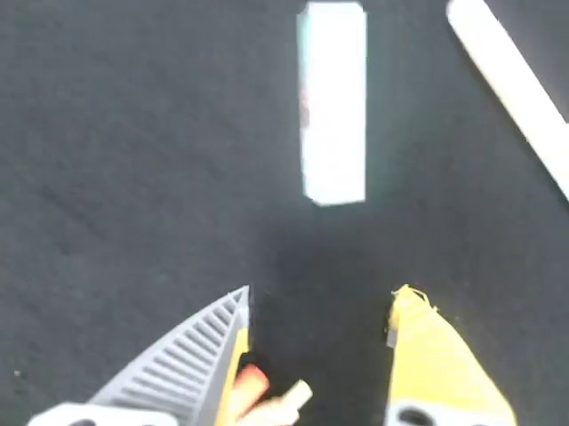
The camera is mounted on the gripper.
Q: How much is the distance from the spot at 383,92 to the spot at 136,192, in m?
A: roughly 0.09 m
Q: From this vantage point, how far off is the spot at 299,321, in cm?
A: 16 cm or so.
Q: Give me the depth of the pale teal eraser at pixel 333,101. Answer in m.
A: Maybe 0.13 m.
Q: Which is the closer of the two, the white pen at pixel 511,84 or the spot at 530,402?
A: The white pen at pixel 511,84 is closer.
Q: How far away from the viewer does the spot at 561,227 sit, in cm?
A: 17 cm from the camera.
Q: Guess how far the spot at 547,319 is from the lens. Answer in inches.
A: Somewhere near 7 in.
